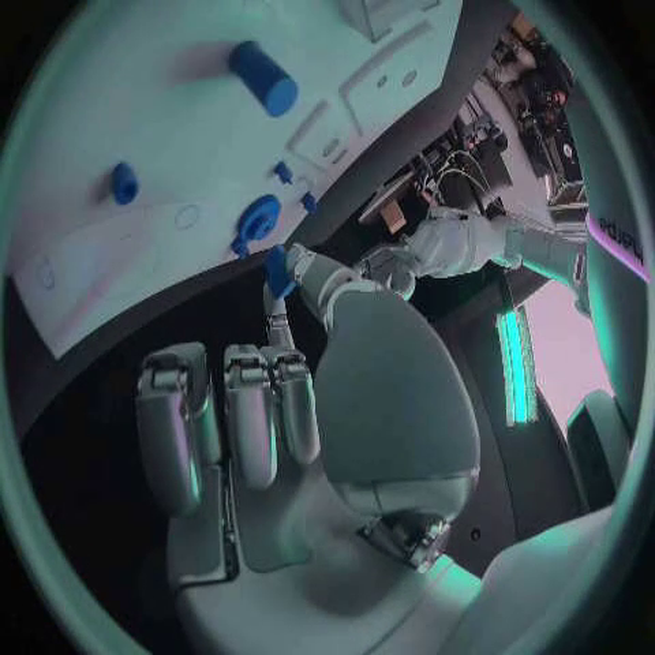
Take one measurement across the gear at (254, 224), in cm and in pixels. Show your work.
Physical size ≈ 7.7 cm
Edges: (232, 247), (278, 201)
Size in the image = √((278 − 232)² + (247 − 201)²) = 65 px
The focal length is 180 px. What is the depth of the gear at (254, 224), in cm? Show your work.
Depth = focal length × physical size ÷ size in the image = 180 × 7.7 ÷ 65 = 21.3 cm
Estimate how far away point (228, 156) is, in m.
0.10
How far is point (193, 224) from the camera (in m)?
0.13
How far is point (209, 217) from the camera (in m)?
0.14
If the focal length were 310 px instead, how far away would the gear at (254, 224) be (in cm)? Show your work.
Depth = focal length × physical size ÷ size in the image = 310 × 7.7 ÷ 65 = 36.7 cm
